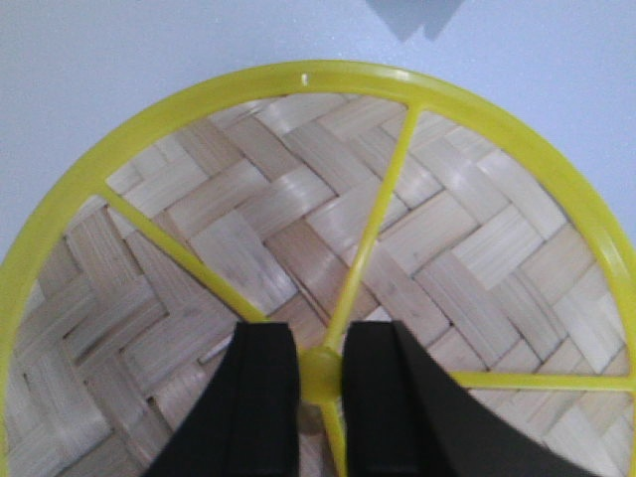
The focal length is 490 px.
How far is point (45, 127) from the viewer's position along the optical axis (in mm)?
310

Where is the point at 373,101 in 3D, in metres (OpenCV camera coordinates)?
(0.020, -0.044, 0.171)

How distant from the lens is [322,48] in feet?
1.079

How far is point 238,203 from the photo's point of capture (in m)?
0.149

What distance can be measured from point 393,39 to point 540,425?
0.267 meters

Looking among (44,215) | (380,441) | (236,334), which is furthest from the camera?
(44,215)

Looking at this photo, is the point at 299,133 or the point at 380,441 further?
the point at 299,133

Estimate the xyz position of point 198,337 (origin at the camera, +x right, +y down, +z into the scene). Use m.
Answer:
(-0.032, 0.030, 0.134)

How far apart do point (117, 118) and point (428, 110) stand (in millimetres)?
220

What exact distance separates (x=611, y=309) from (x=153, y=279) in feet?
0.464

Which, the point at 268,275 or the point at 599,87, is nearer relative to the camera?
the point at 268,275

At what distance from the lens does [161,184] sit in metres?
0.155

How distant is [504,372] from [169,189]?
11.4cm

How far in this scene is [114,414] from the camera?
5.13 inches

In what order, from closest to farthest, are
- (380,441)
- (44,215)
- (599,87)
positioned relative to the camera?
1. (380,441)
2. (44,215)
3. (599,87)

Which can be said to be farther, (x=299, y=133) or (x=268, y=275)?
(x=299, y=133)

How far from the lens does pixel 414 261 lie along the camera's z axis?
146 millimetres

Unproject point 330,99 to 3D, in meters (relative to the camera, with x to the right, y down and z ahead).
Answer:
(0.005, -0.044, 0.170)

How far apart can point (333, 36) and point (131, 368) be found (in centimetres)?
26.6

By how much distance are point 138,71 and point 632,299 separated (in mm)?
298

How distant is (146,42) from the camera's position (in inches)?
12.82

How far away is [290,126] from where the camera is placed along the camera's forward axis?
0.164 m

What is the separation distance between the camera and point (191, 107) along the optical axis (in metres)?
0.166
